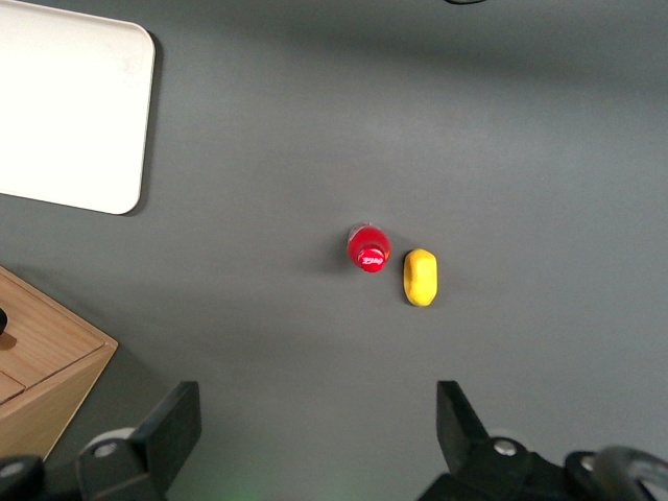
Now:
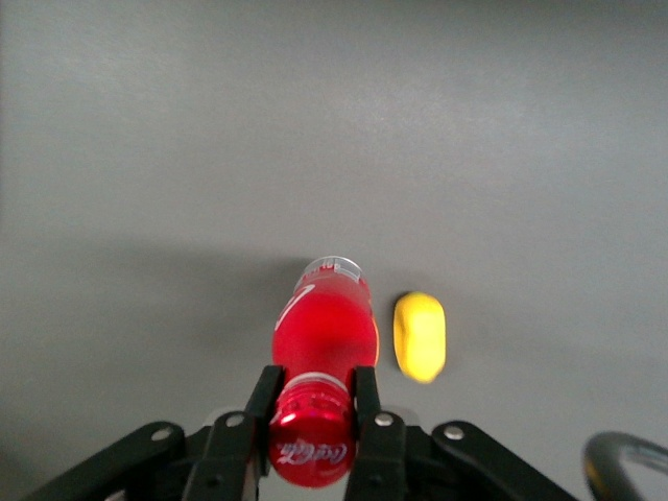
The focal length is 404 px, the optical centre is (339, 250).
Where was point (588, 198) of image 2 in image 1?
[529, 190]
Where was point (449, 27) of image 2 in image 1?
[439, 82]
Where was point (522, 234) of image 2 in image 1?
[487, 212]
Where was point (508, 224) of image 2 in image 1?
[478, 206]
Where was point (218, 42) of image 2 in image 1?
[296, 89]
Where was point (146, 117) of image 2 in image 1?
[248, 135]
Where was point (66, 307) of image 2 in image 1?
[187, 258]
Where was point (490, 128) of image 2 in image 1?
[465, 145]
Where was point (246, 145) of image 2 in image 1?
[311, 153]
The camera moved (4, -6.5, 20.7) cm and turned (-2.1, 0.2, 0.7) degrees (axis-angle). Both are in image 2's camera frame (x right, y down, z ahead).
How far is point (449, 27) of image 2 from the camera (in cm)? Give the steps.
Same point in image 1: (439, 82)
Lens distortion: small
Corrected for the turn = (439, 82) rotated by (2.1, -0.2, -0.7) degrees = (437, 63)
Disparity in y = 63 - 27 = 36 px
Pixels from centre = 63 - 250 = -187 px
Depth = (focal length · move down - pixels from centre · move ahead) / disparity = (404 · (-6.5) - (-187) · 20.7) / 36 = (-2626 - (-3870.9)) / 36 = 1244.9 / 36 = 34.6 cm
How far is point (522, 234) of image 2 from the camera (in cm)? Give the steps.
Same point in image 1: (487, 212)
Lens distortion: small
Corrected for the turn = (487, 212) rotated by (2.1, -0.2, -0.7) degrees = (485, 195)
Disparity in y = 195 - 234 = -39 px
Pixels from centre = 195 - 250 = -55 px
Depth = (focal length · move down - pixels from centre · move ahead) / disparity = (404 · (-6.5) - (-55) · 20.7) / (-39) = (-2626 - (-1138.5)) / (-39) = -1487.5 / (-39) = 38.1 cm
